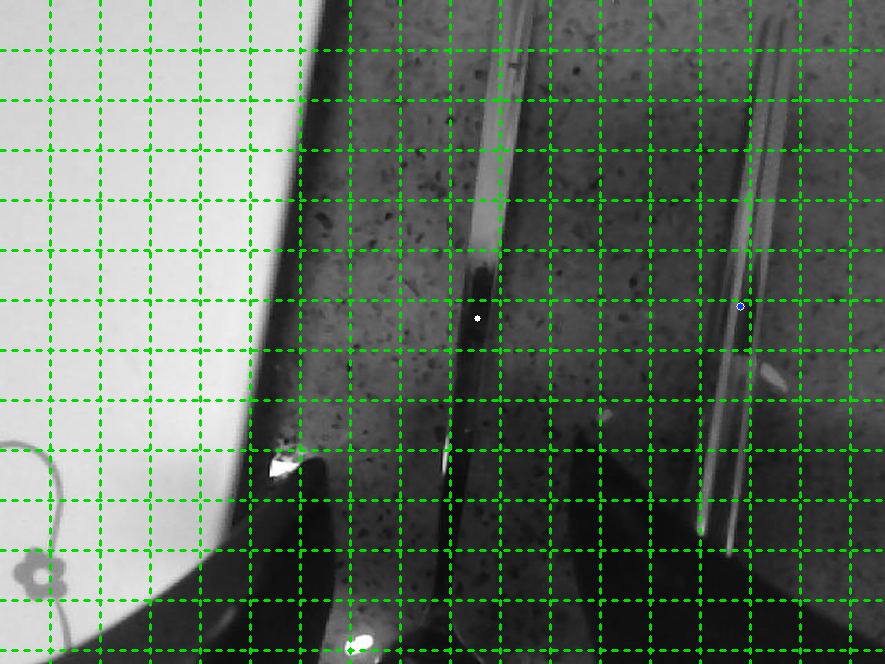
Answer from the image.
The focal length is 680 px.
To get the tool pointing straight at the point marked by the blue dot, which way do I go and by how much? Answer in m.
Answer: right 0.063, then up 0.020
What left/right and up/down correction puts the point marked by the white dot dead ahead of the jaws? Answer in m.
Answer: right 0.006, then up 0.017
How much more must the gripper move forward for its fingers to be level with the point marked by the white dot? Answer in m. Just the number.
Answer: 0.044
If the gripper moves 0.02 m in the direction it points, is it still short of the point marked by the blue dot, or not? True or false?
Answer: true
